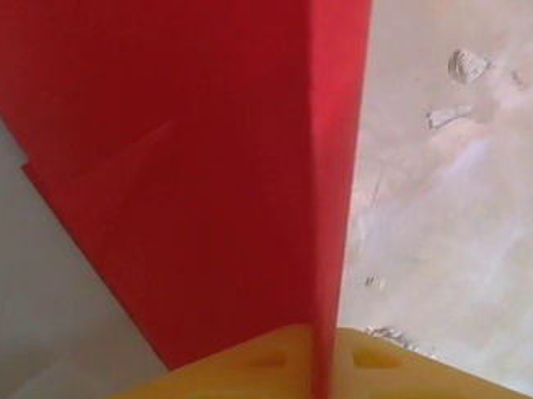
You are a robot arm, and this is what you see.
Would you say the paper @ 165,20 is left or right of the gripper? Return JSON. Answer: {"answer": "left"}
Where along the depth axis is the paper @ 165,20, counting from the camera? (in centimeters) Return JSON. Answer: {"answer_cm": 9.0}
